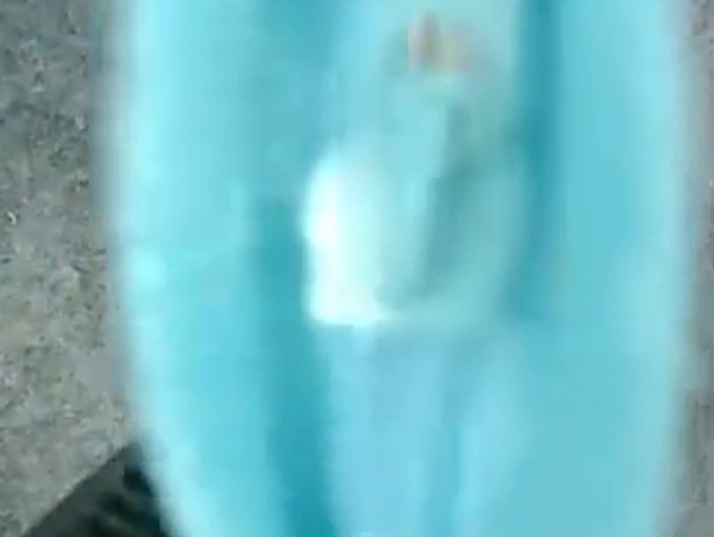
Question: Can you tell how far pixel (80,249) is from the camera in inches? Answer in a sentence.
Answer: The distance between the lens and pixel (80,249) is 10.5 inches.

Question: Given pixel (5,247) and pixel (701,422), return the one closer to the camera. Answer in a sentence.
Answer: Of pixel (5,247) and pixel (701,422), the camera is closer to pixel (5,247).

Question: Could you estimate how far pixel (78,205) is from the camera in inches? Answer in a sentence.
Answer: From the lens, pixel (78,205) is about 10.4 inches away.

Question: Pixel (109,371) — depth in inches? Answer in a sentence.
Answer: In camera coordinates, pixel (109,371) has a depth of 10.8 inches.

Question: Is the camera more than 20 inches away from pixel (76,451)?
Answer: No

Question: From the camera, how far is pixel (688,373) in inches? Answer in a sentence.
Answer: The image puts pixel (688,373) at a depth of 12.2 inches.

